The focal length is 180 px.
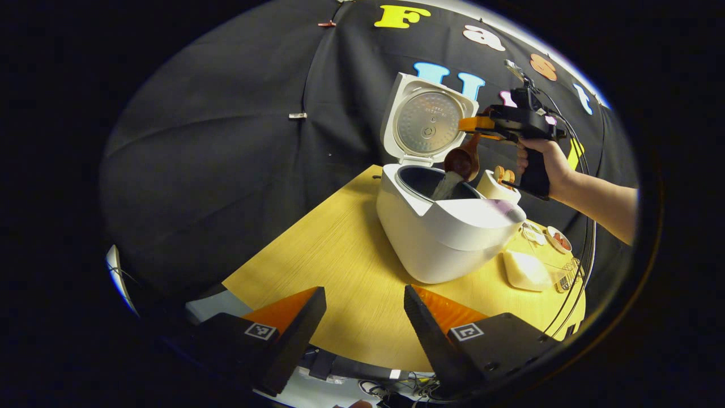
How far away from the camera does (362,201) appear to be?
0.549 m

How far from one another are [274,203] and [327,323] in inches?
29.65

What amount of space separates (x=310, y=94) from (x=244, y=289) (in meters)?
0.890

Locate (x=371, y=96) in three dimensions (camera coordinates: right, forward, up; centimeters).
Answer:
(3.9, 67.6, 57.1)

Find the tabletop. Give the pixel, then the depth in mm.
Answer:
(340, 255), 350 mm

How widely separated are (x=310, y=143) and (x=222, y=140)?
1.443 feet

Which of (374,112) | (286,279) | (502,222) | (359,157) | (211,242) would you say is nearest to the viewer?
(502,222)

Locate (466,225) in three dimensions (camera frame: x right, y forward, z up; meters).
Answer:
(0.127, 0.197, -0.025)

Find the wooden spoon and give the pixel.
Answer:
(461, 161)

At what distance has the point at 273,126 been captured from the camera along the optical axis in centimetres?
63.4

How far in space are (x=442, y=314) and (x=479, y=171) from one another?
82.5cm

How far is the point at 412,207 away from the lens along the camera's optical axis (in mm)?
280

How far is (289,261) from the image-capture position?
30.9 cm

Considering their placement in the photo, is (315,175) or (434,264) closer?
(434,264)

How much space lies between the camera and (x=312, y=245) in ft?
1.175

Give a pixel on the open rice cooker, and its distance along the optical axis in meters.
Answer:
[447,226], 0.214 meters

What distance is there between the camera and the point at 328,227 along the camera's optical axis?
1.375 ft

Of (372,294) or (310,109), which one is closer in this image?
(372,294)

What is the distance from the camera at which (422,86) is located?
0.294 metres

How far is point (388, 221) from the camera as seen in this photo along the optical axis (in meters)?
0.384
